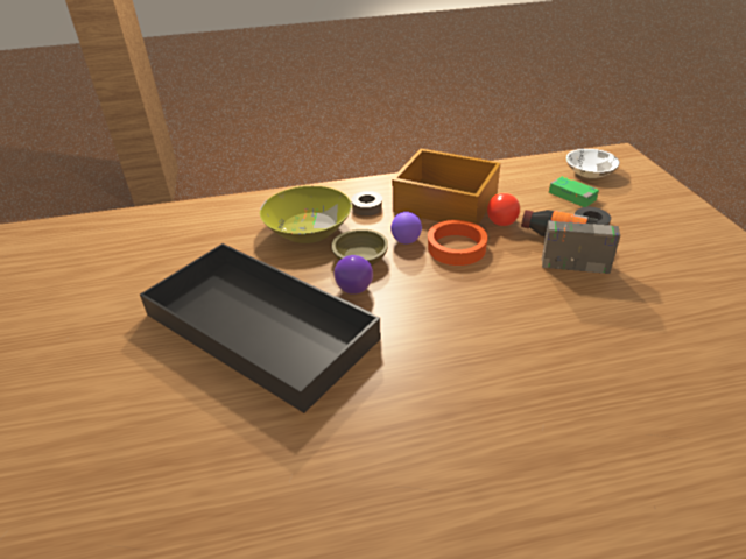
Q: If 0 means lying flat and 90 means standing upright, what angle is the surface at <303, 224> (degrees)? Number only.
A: 0
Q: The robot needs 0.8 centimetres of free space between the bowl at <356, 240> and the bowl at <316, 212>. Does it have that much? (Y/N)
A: Y.
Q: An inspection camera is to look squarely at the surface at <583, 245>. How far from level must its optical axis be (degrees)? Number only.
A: 0
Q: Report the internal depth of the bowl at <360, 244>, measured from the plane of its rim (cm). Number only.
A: 2.2
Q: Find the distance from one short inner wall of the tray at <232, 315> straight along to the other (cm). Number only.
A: 29.8
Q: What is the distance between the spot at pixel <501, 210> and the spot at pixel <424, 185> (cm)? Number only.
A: 13.3
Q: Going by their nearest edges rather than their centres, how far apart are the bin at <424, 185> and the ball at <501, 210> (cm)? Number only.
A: 0.8
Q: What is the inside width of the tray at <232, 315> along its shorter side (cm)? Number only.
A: 14.6
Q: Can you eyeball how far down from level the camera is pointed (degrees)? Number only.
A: 38
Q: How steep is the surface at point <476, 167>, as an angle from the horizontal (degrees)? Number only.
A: 89
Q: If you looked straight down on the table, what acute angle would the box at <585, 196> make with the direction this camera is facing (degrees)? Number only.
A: 40
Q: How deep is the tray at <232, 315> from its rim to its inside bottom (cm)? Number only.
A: 3.6
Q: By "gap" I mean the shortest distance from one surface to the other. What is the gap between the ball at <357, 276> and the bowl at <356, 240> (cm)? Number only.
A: 0.8
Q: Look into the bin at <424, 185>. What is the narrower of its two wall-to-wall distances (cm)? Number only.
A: 11.8
